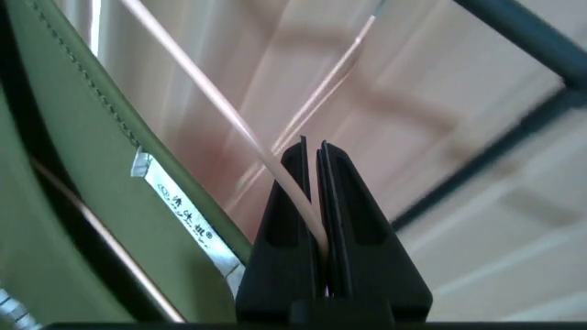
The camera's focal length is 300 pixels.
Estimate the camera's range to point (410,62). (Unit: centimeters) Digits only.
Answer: 45.8
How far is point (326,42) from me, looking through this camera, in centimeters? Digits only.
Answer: 46.1
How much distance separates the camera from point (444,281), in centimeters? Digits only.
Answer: 87.5
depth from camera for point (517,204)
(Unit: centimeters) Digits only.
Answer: 63.1
